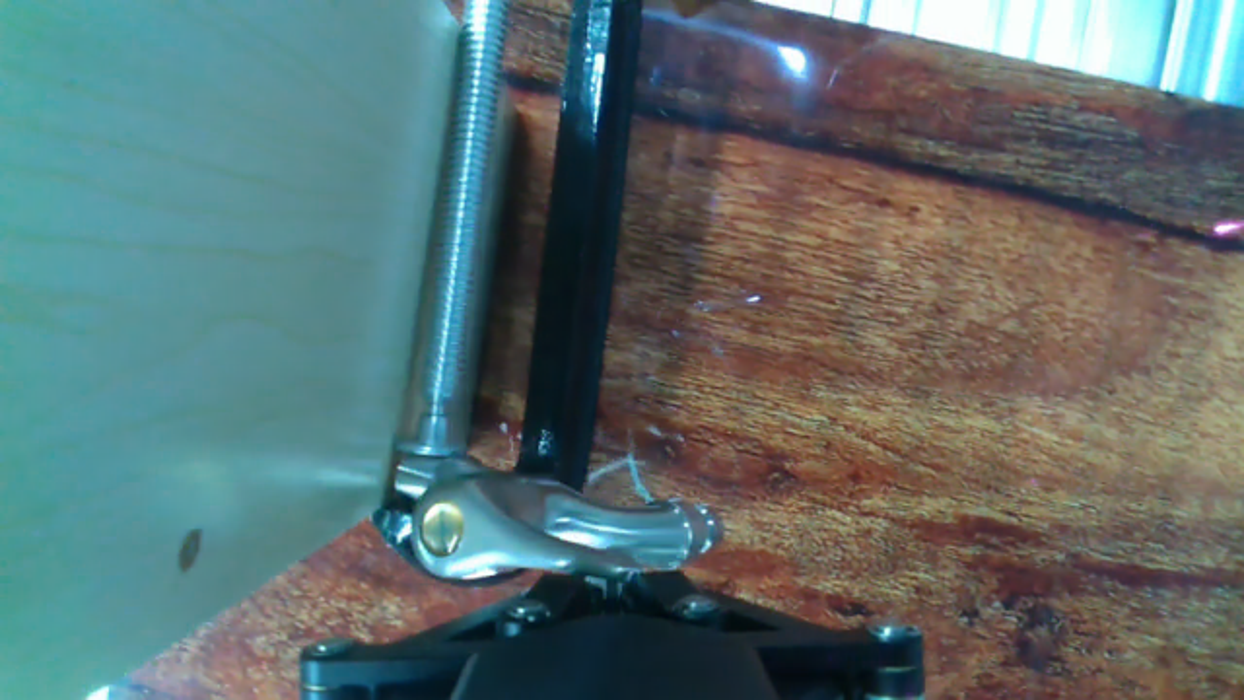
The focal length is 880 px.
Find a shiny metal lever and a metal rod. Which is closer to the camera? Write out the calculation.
Shiny metal lever: at (494, 524), depth ≈ 24.0 cm
Metal rod: at (597, 88), depth ≈ 37.8 cm
Comparison: 24.0 < 37.8
Answer: shiny metal lever
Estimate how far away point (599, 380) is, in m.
0.42
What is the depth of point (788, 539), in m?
0.42
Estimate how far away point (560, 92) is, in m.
0.42
